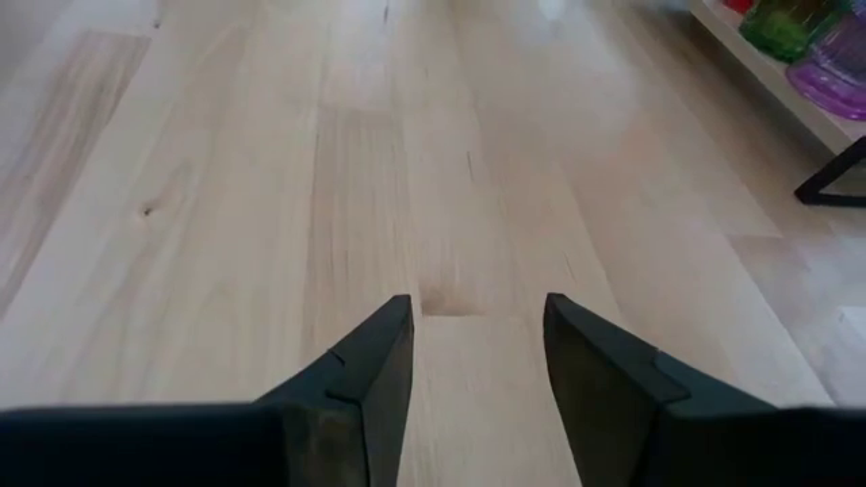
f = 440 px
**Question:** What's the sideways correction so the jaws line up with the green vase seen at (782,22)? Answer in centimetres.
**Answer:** Right by 25.1 centimetres

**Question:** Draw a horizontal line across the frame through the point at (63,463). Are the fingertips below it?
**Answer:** No

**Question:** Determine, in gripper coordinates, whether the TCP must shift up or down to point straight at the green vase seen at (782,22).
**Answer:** Up

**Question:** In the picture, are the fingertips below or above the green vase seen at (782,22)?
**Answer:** Below

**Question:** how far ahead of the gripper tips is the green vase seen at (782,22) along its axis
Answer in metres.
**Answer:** 0.271 metres

